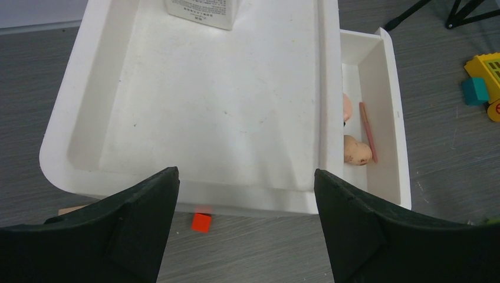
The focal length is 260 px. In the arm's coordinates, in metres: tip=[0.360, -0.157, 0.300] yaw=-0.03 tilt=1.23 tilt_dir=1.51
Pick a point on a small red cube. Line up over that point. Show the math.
Small red cube: at (202, 219)
Spot straight below the gripper: (240, 186)
Offset right in the picture: about -0.042 m
Offset up in the picture: about -0.011 m
Picture right, in the arm's axes = (cos(yaw), sin(yaw)) = (cos(-0.03), sin(-0.03)) = (1.000, -0.030)
Picture up, in the arm's axes = (-sin(yaw), cos(yaw)) = (0.030, 1.000)
Move = offset right * picture right + offset up * picture up = -0.042 * (1.000, -0.030) + (-0.011) * (0.030, 1.000) = (-0.042, -0.010) m
Target = tip + move = (0.360, -0.157) + (-0.042, -0.010) = (0.318, -0.167) m
Distance to move = sqrt((-0.042)^2 + (-0.010)^2) = 0.043 m
Lined up already (within 0.02 m)? 0.043 >= 0.02, so no
